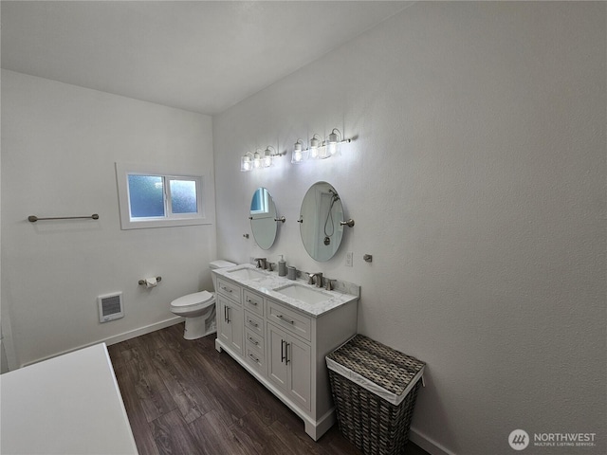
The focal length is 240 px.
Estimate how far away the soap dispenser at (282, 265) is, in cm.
236.5
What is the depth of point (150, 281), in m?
2.826
